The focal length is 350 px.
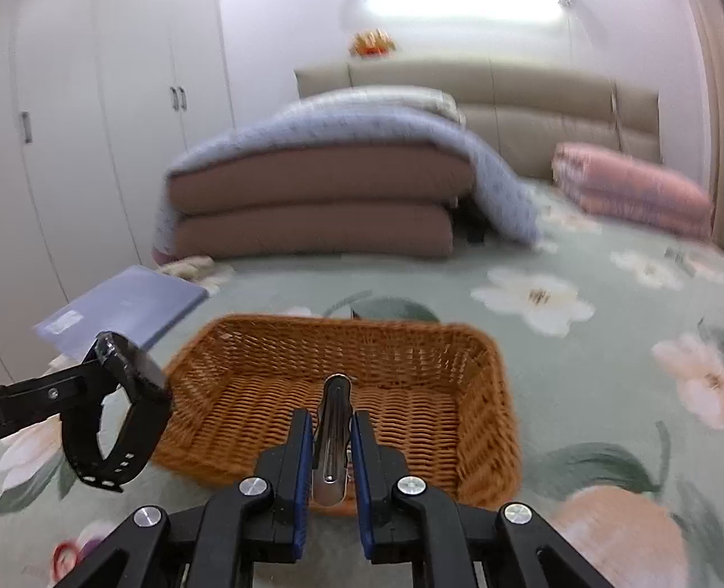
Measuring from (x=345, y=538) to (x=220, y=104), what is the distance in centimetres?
218.2

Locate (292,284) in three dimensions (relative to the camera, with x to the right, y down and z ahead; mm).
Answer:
(-117, -17, 578)

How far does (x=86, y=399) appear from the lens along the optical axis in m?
0.12

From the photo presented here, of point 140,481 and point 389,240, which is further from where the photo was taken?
point 389,240

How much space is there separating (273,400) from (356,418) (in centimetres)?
21.6

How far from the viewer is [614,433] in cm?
24.4

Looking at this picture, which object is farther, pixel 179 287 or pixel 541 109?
pixel 541 109

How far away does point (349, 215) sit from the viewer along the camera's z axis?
0.64 meters

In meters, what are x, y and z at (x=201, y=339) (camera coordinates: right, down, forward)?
(-0.161, 0.044, 0.320)

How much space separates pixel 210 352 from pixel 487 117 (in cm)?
157.4

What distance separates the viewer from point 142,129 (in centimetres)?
120.7

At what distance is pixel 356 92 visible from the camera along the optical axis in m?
1.15

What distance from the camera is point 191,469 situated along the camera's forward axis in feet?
0.60

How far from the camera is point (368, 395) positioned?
0.31m

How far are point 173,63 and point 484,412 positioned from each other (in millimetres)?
1967

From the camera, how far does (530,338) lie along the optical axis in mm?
393

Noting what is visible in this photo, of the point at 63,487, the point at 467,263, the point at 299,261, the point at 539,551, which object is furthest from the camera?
the point at 299,261

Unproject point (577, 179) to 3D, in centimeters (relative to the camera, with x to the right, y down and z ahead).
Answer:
(75.4, -41.5, 99.7)

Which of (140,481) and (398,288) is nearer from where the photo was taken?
(140,481)

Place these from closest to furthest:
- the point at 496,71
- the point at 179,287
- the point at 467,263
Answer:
the point at 179,287
the point at 467,263
the point at 496,71

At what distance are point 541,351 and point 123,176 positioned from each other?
1.55 m

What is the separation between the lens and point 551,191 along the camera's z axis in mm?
1277

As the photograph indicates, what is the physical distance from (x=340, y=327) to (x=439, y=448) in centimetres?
14.5
